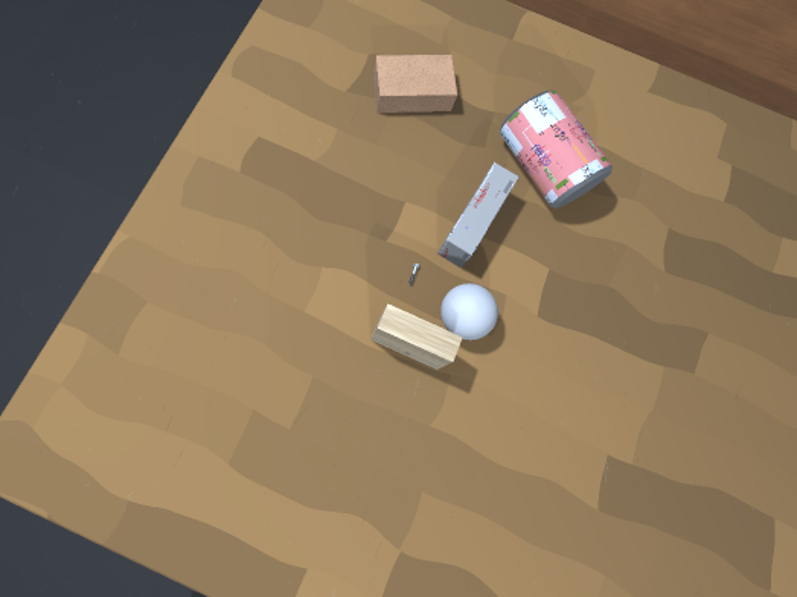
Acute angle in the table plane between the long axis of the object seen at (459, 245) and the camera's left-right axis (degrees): 59°
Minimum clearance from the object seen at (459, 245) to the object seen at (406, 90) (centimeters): 9.6 cm
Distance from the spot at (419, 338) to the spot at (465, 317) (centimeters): 5.5 cm
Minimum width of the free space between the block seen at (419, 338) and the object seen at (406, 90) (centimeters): 24.5 cm
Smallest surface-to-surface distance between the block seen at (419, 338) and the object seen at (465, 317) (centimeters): 0.9 cm
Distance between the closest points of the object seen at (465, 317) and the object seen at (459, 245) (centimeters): 2.6 cm
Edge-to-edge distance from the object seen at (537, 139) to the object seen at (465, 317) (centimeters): 12.6 cm
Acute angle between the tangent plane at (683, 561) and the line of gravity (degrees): 90°
